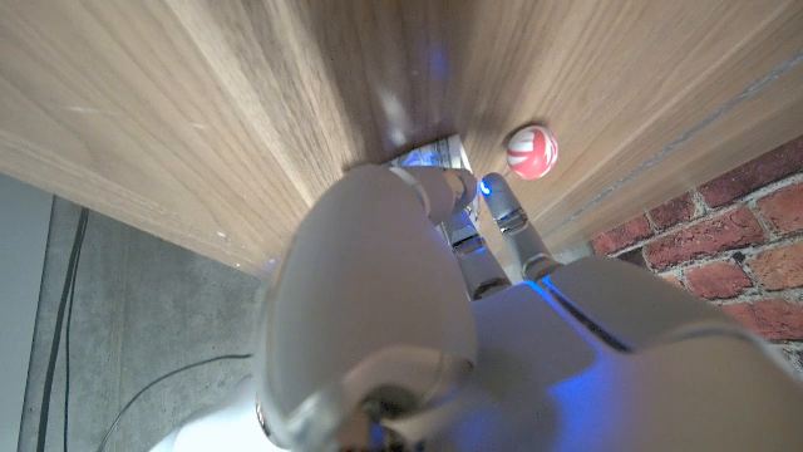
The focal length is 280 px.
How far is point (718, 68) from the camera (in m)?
0.189
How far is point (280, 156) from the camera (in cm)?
15.7
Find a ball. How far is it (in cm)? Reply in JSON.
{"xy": [528, 151], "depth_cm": 18.3}
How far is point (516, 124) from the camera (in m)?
0.188
